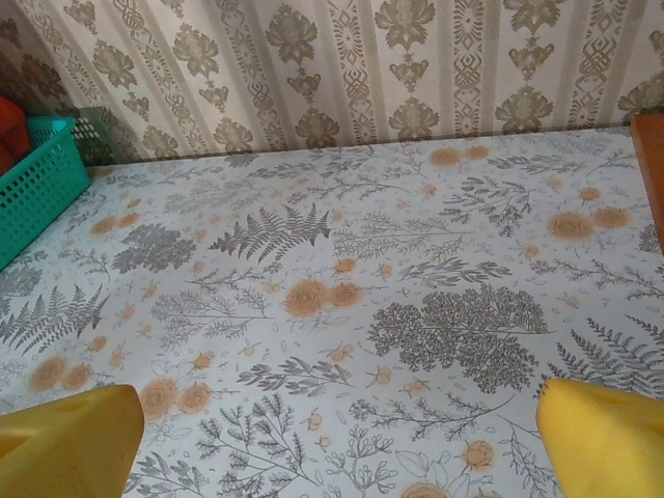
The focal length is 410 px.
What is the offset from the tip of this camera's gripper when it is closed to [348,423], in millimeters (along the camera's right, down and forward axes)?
(9, 107, 236)

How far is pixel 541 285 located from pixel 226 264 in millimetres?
341

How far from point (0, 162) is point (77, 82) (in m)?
0.164

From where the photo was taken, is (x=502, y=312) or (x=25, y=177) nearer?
(x=502, y=312)

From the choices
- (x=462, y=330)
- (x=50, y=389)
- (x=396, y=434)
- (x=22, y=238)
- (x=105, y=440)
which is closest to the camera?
(x=105, y=440)

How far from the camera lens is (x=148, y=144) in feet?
2.265

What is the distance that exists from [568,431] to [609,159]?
19.20 inches

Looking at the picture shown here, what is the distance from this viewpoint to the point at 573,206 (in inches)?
16.90

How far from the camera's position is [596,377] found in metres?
0.312

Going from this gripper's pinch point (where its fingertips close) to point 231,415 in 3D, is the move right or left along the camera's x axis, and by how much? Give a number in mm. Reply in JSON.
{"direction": "left", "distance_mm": 92}

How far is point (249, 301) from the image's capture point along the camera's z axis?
439 mm

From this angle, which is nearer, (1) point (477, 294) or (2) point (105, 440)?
(2) point (105, 440)

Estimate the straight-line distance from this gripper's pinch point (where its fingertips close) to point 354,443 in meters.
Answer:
0.255

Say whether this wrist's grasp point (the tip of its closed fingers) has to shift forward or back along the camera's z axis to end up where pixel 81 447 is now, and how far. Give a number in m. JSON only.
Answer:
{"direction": "back", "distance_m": 0.020}

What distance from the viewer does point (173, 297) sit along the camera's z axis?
467 mm

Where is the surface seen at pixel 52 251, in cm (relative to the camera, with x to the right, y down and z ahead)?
(-41.1, 0.4, 58.2)

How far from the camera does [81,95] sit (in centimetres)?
64.3

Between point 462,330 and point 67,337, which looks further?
point 67,337

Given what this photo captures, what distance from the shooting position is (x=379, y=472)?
0.300 m

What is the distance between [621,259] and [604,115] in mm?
232

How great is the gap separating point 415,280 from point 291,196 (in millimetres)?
220

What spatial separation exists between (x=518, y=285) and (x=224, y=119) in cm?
48.1

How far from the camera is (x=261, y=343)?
15.72 inches

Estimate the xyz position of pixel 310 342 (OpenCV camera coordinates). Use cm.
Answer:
(-2.3, 9.0, 38.9)

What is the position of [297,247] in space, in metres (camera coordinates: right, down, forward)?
(-0.045, -0.001, 0.480)

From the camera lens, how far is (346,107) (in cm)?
56.7

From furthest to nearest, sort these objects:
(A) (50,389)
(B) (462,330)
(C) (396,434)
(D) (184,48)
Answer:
1. (D) (184,48)
2. (A) (50,389)
3. (B) (462,330)
4. (C) (396,434)
